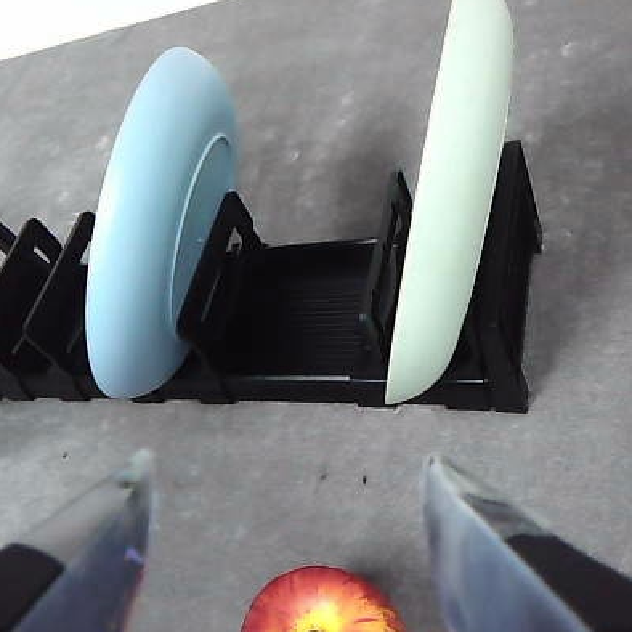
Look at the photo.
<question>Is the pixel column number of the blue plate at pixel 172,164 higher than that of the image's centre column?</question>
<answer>no</answer>
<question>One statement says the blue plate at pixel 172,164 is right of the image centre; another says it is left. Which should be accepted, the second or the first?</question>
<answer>the second</answer>
